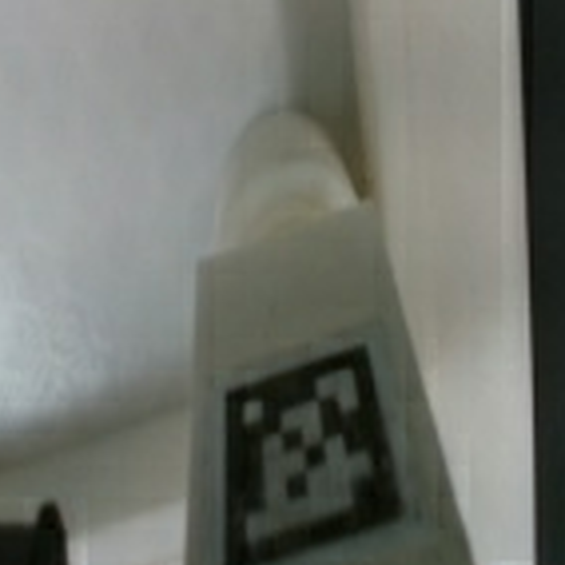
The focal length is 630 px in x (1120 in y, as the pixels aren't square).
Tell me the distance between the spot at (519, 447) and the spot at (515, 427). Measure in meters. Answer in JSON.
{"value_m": 0.003}

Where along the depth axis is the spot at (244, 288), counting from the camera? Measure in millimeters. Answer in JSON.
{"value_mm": 102}

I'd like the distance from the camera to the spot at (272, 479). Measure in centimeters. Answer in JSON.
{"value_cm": 7.7}

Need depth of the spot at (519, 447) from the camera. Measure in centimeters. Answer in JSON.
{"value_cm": 13.1}

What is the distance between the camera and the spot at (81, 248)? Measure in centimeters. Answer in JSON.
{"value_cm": 14.5}

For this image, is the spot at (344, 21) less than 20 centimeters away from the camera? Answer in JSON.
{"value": true}

